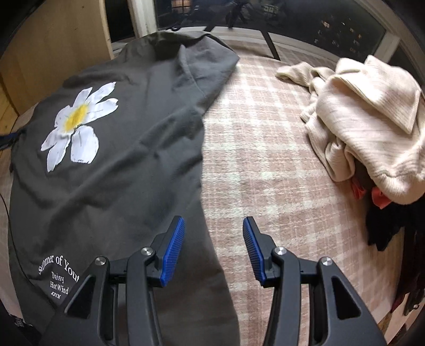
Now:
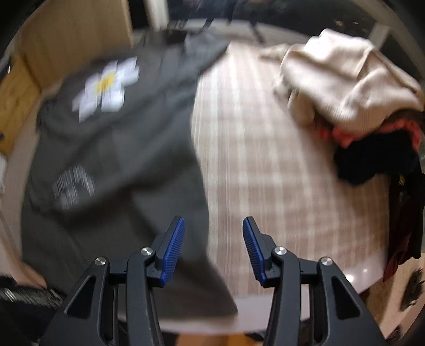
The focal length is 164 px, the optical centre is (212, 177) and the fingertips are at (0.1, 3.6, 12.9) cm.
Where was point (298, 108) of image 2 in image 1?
[338, 162]
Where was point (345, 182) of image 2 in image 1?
[373, 245]
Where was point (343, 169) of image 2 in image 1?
[372, 233]
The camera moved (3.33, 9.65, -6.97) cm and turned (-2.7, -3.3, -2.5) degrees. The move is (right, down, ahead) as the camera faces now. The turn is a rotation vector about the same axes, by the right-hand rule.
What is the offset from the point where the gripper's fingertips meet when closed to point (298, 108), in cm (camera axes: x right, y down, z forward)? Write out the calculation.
In image 1: (338, 162)
Lens distortion: too large to triangulate
Estimated depth ≈ 22.4 cm
Right of the camera ≈ 14.1 cm
Down from the camera ≈ -11.3 cm
From the fingertips = (right, down, depth) − fingertips = (14.1, -11.3, 22.4) − (0.1, 3.6, 12.9) = (14.0, -14.9, 9.5) cm
Is that point where the fingertips would close? no
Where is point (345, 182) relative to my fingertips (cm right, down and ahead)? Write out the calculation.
In image 1: (373, 245)
Lens distortion: too large to triangulate
Estimated depth ≈ 19.5 cm
Right of the camera ≈ 21.2 cm
Down from the camera ≈ 0.7 cm
From the fingertips = (right, down, depth) − fingertips = (21.2, 0.7, 19.5) − (0.1, 3.6, 12.9) = (21.1, -2.9, 6.6) cm
Is that point where the fingertips would close? no
